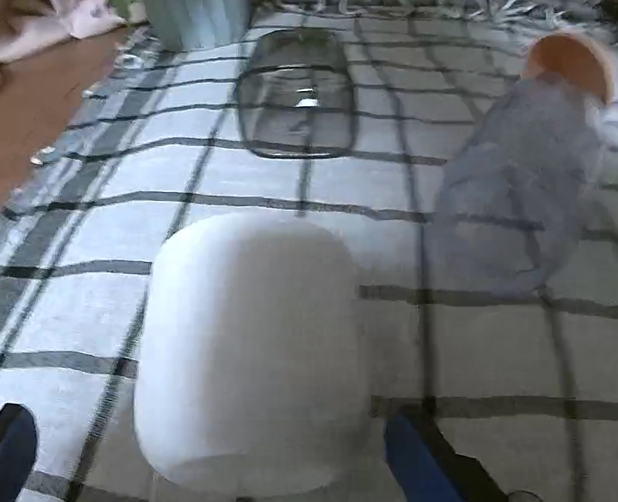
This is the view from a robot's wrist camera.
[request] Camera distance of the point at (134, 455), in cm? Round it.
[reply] Roughly 14 cm.
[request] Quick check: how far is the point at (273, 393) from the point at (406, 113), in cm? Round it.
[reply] Estimated: 26 cm.
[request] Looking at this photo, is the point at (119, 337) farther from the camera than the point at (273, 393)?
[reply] Yes.
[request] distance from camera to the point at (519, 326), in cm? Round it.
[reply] It's about 18 cm away.
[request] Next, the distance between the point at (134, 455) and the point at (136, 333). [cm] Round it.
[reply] I'd say 6 cm.
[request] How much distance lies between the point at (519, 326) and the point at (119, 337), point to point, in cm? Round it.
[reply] Looks like 17 cm.
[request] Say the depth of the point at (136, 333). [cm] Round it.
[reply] I'd say 18 cm.
